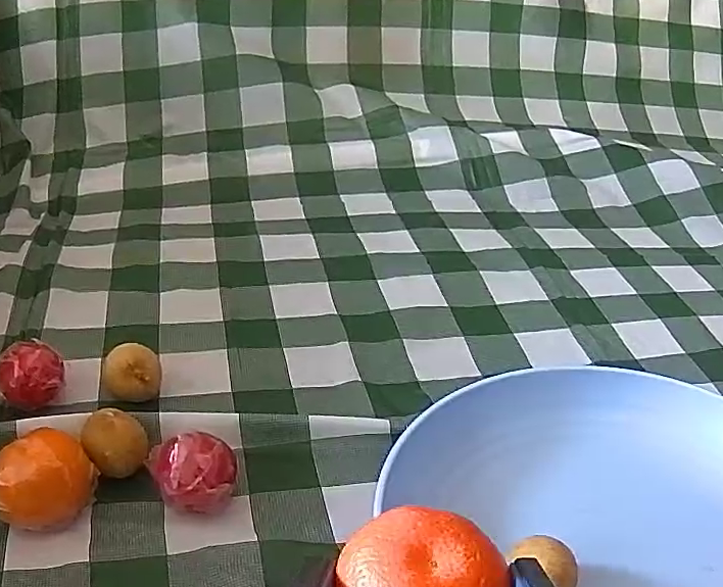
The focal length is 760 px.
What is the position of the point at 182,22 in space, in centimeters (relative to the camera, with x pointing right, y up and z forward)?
(-14.0, 21.1, 55.3)

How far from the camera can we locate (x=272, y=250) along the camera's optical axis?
446mm

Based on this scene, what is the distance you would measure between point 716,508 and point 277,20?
0.47 metres

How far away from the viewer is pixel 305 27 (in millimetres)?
580

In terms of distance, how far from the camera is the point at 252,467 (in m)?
0.29

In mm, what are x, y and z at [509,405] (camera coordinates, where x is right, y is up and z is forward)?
(60, -46, 305)

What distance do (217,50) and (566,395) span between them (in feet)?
1.28

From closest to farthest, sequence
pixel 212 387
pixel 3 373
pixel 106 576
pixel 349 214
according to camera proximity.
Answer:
pixel 106 576, pixel 3 373, pixel 212 387, pixel 349 214

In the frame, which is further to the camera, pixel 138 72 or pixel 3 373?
pixel 138 72

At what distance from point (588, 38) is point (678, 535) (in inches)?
19.24

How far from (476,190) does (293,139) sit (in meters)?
0.14

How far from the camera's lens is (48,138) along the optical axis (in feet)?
1.76

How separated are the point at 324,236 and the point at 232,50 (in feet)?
0.64

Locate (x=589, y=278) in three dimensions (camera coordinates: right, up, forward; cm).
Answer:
(13.7, 1.1, 44.4)

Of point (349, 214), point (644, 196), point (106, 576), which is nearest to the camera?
point (106, 576)

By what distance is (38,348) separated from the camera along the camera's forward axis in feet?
1.01

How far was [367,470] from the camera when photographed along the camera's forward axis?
293 mm

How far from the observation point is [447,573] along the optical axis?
0.414 feet

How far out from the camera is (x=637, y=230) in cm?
51.1

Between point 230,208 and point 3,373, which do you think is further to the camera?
point 230,208

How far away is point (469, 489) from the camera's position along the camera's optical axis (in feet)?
0.91

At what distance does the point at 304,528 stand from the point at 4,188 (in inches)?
14.20
